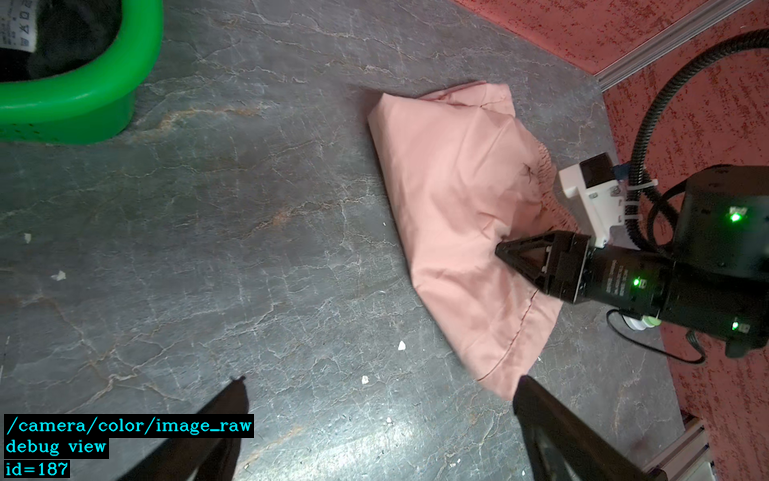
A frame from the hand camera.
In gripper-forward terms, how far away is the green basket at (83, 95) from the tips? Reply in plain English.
Along the tool axis, the green basket at (83, 95) sits beyond the tool tip by 81 millimetres.
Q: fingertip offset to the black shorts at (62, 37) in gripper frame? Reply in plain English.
Along the gripper's own axes, the black shorts at (62, 37) is offset from the fingertips by 160 millimetres to the left, 112 millimetres up and 107 millimetres forward.
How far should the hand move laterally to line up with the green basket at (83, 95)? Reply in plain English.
For the fingers to line up with the green basket at (83, 95), the hand should shift 137 millimetres to the left.
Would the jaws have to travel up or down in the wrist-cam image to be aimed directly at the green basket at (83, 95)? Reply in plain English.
To point straight at the green basket at (83, 95), the robot's hand shifts in its camera picture up.
